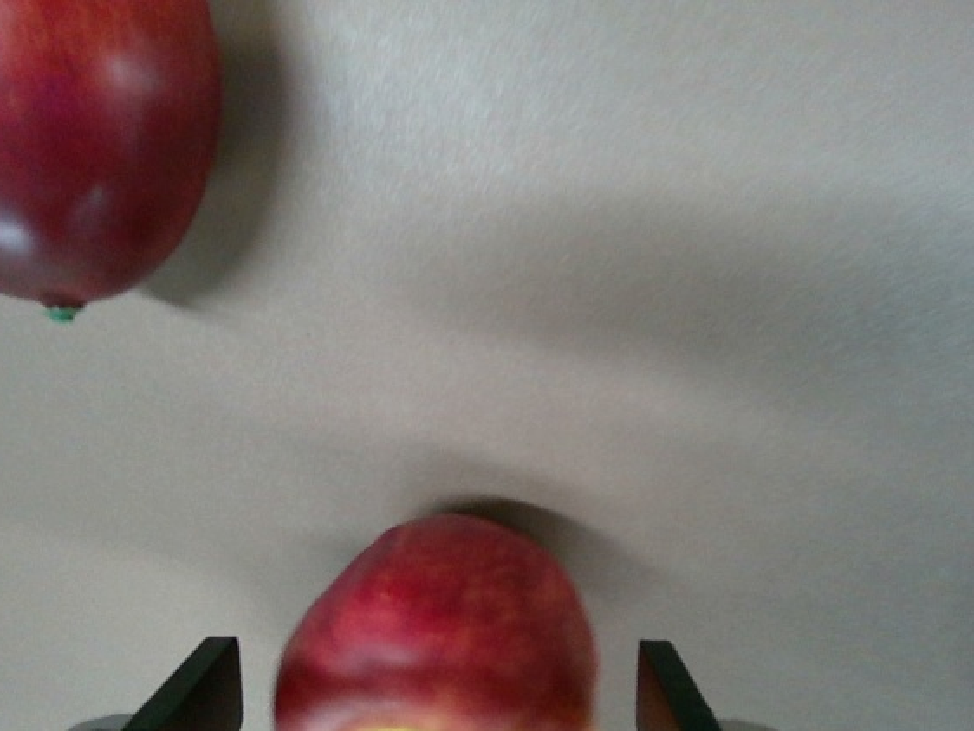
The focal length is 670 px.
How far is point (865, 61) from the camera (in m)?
0.131
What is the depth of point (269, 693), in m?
0.219
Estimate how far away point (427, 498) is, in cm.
18.3
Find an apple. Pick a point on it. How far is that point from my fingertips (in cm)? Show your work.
Where the fingertips would meet: pixel (438, 677), depth ≈ 16.4 cm
Apple: pixel (434, 692), depth ≈ 12.3 cm
Forward = object depth − fingertip depth = 12.3 − 16.4 = -4.1 cm
Right of the fingertips ≈ 0.2 cm
Down from the fingertips ≈ -1.3 cm
Straight-line distance = √(forward² + right² + down²) = √((-4.1)² + 0.2² + (-1.3)²) = 4.3 cm
